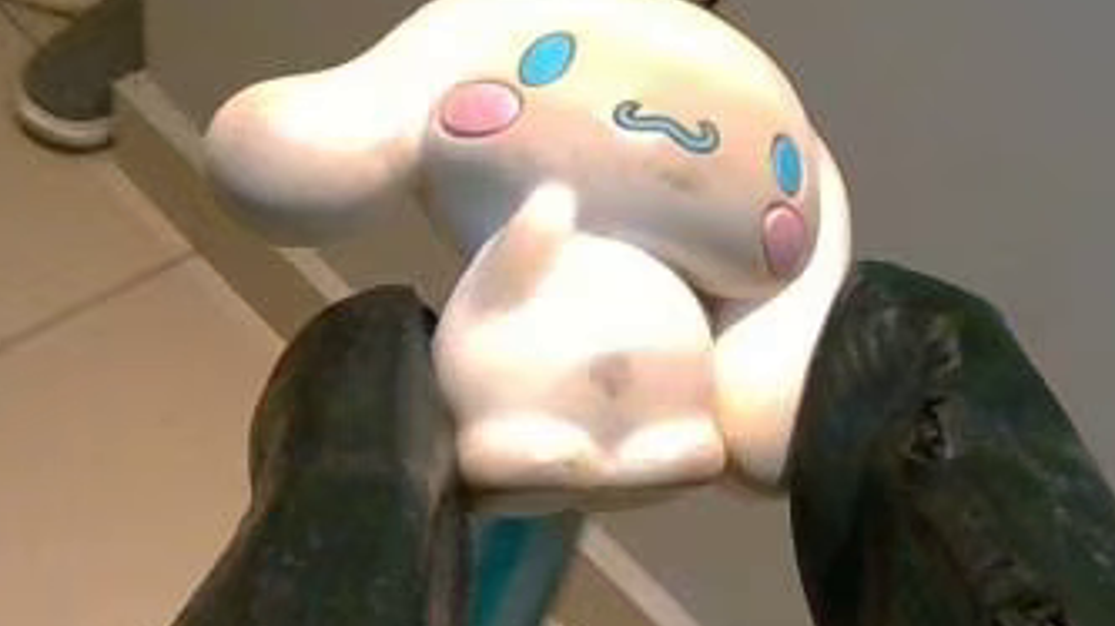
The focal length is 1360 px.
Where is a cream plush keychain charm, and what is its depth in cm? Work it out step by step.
Location: (627, 172)
Edges: (405, 20), (784, 463)
Apparent span = sqrt((784 - 405)**2 + (463 - 20)**2) = 583 px
Real span ~ 4.2 cm
Distance from the camera = focal length * real span / apparent span = 1360 * 4.2 / 583 = 9.8 cm
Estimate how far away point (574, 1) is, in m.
0.097
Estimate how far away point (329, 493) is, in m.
0.070
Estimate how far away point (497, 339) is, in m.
0.088
